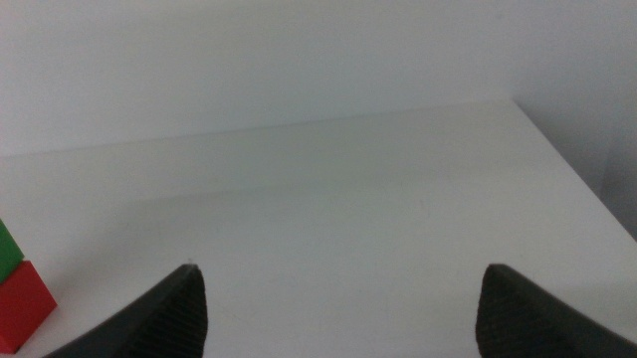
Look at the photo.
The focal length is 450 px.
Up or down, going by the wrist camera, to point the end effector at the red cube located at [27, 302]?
Down
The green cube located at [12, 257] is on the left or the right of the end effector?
Left
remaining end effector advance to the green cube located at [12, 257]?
About 198 mm
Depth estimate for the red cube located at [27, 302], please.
About 349 mm
